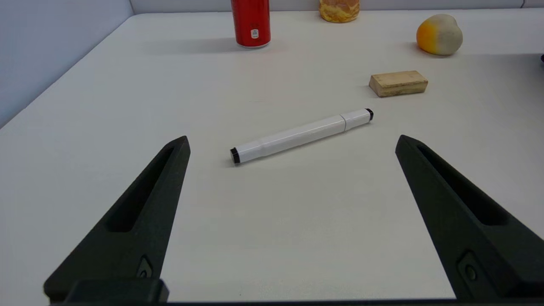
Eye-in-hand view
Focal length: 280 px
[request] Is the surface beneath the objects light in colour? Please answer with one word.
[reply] Yes
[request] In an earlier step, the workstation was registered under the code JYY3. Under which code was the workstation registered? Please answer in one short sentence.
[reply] The workstation was registered under the code JYY3.
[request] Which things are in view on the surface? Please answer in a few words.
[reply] White marker, small wooden block, red can, yellow-and-beige rounded object, orange-brown object, dark object at right edge
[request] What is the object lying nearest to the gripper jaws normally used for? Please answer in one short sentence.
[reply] It is normally used for writing or drawing.
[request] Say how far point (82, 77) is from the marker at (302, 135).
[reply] around 13.3 inches
